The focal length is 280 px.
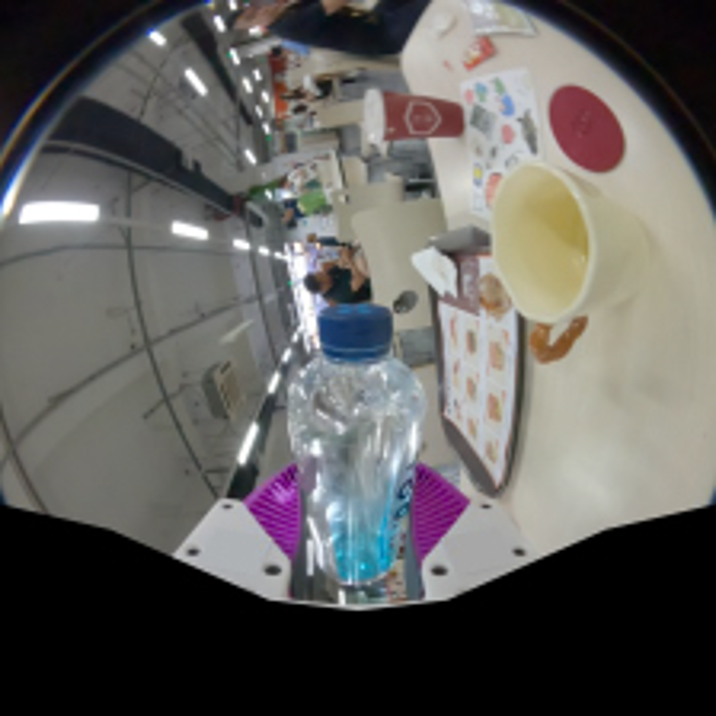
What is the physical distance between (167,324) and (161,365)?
713 millimetres

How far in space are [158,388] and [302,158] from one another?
572.6cm

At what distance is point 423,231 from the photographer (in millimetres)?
663

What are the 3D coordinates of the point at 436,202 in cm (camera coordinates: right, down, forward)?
(20.8, -41.8, 65.8)

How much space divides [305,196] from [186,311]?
3.38 m

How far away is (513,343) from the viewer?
12.22 inches

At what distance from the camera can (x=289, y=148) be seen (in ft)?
17.07

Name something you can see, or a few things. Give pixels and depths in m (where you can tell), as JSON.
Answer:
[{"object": "table", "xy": [605, 391]}, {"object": "blue cap", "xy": [353, 327]}, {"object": "water bottle", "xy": [356, 449]}, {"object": "yellow cup", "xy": [551, 244], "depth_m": 0.155}, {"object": "red ring", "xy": [586, 129]}, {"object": "big grey floor", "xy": [129, 321], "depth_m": 2.751}]

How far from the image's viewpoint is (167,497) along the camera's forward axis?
2.84 metres

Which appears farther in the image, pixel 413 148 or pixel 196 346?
pixel 196 346

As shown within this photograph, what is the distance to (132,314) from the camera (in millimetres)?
2811

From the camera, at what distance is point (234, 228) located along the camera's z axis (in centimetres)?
636.6

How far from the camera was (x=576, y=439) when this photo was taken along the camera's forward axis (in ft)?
0.69

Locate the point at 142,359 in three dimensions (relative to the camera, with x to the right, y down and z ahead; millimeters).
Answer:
(-2996, 43, 2967)

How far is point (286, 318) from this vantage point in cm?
808.8

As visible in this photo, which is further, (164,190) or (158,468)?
(164,190)

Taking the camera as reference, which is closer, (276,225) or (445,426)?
(445,426)

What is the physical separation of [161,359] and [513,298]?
4504mm
